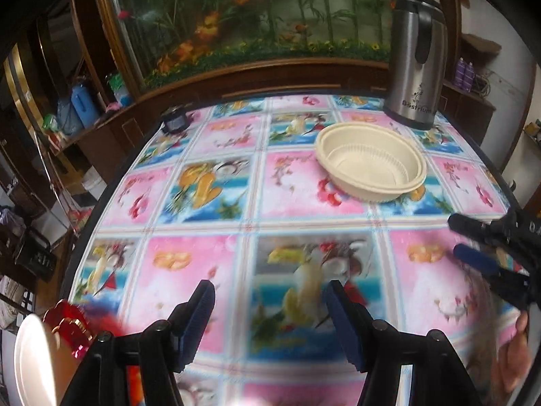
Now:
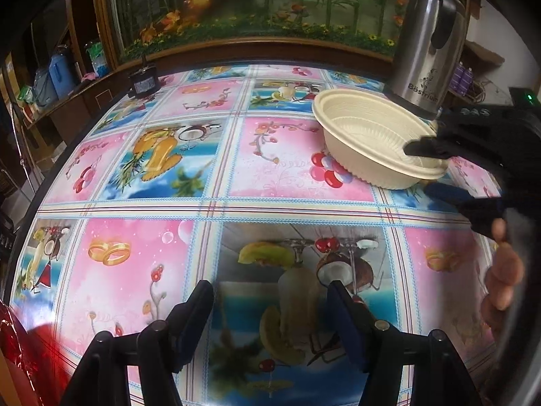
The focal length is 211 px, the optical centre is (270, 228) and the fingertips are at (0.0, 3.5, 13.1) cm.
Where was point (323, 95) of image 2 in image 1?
[324, 132]
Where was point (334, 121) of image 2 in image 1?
[332, 155]
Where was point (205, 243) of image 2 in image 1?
[246, 250]
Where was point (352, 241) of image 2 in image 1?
[347, 244]
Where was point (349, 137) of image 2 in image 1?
[339, 170]
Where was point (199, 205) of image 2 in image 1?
[239, 225]
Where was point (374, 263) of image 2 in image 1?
[363, 258]
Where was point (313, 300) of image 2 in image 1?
[318, 284]
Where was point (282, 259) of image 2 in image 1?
[297, 259]
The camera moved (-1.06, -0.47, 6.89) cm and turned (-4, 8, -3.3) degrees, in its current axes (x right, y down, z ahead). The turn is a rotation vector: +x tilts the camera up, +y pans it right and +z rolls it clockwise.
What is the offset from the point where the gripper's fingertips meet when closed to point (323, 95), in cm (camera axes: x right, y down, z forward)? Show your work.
Same point in image 1: (324, 132)
Lens distortion: too large to triangulate
Depth by eye ≈ 17.1 cm
Right of the camera ≈ 5.2 cm
Down from the camera ≈ -12.9 cm
Offset = (right, down, depth) - fingertips = (5.2, -12.9, 17.1) - (0.0, 3.5, 13.1) = (5.2, -16.4, 4.0) cm
Would the fingertips close on that exact spot? no
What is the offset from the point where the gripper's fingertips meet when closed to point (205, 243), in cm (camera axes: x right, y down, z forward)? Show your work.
Same point in image 1: (246, 250)
Lens distortion: too large to triangulate
Depth by eye ≈ 13.9 cm
Right of the camera = (x - centre x) × depth / focal length = (205 - 270) × 13.9 / 211 = -4.3 cm
Down from the camera = (y - centre y) × depth / focal length = (243 - 228) × 13.9 / 211 = 1.0 cm
Offset = (right, down, depth) - fingertips = (-4.3, 1.0, 13.9) - (0.0, 3.5, 13.1) = (-4.3, -2.5, 0.8) cm
Would the fingertips close on that exact spot? no
